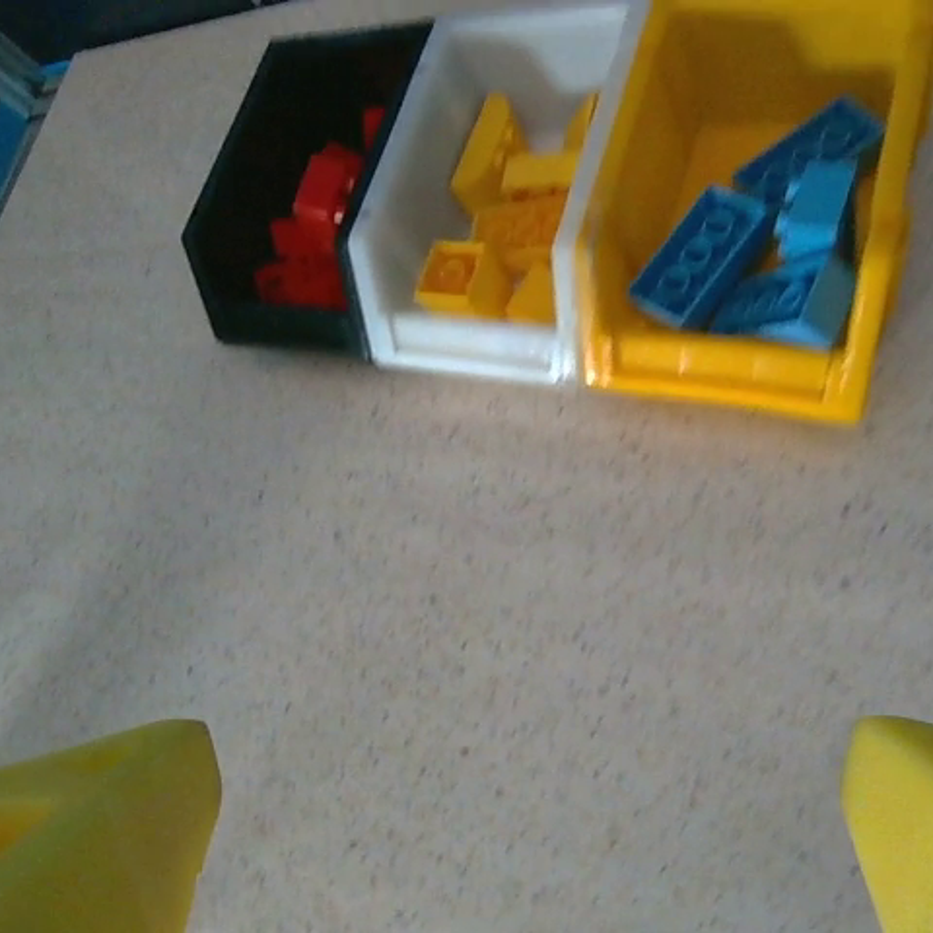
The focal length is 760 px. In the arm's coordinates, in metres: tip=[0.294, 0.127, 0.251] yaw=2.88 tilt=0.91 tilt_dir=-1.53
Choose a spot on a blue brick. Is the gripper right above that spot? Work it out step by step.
Blue brick: pixel (722, 234)
Where the gripper would land: (750, 777)
Error right in the picture ≈ 0.021 m (measured parallel to the ground, though from here the point appears left of the landing spot)
Error up in the picture ≈ 0.224 m
Picture right, in the arm's axes = (cos(yaw), sin(yaw)) = (cos(2.88), sin(2.88)) = (-0.966, 0.259)
Picture up, in the arm's axes = (-sin(yaw), cos(yaw)) = (-0.259, -0.966)
Move = error right × picture right + error up × picture up = 0.021 × (-0.966, 0.259) + 0.224 × (-0.259, -0.966) = (-0.078, -0.211) m
Target = tip + move = (0.294, 0.127) + (-0.078, -0.211) = (0.216, -0.084) m
Length of the move = √((-0.078)² + (-0.211)²) = 0.225 m
Lined up (within 0.02 m)? 0.225 ≥ 0.02, so no
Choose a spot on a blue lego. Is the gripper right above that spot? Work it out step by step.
Blue lego: pixel (795, 302)
Where the gripper would land: (750, 777)
Error right in the picture ≈ 0.045 m
Error up in the picture ≈ 0.175 m
Picture right, in the arm's axes = (cos(yaw), sin(yaw)) = (cos(2.88), sin(2.88)) = (-0.966, 0.259)
Picture up, in the arm's axes = (-sin(yaw), cos(yaw)) = (-0.259, -0.966)
Move = error right × picture right + error up × picture up = 0.045 × (-0.966, 0.259) + 0.175 × (-0.259, -0.966) = (-0.089, -0.157) m
Target = tip + move = (0.294, 0.127) + (-0.089, -0.157) = (0.205, -0.030) m
Length of the move = √((-0.089)² + (-0.157)²) = 0.180 m
Lined up (within 0.02 m)? 0.180 ≥ 0.02, so no
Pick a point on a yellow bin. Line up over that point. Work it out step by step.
Yellow bin: pixel (731, 72)
Where the gripper would land: (750, 777)
Error right in the picture ≈ 0.036 m (measured parallel to the ground, though from here the point appears left of the landing spot)
Error up in the picture ≈ 0.315 m
Picture right, in the arm's axes = (cos(yaw), sin(yaw)) = (cos(2.88), sin(2.88)) = (-0.966, 0.259)
Picture up, in the arm's axes = (-sin(yaw), cos(yaw)) = (-0.259, -0.966)
Move = error right × picture right + error up × picture up = 0.036 × (-0.966, 0.259) + 0.315 × (-0.259, -0.966) = (-0.116, -0.295) m
Target = tip + move = (0.294, 0.127) + (-0.116, -0.295) = (0.178, -0.168) m
Length of the move = √((-0.116)² + (-0.295)²) = 0.317 m
Lined up before the move (within 0.02 m)? 0.317 ≥ 0.02, so no
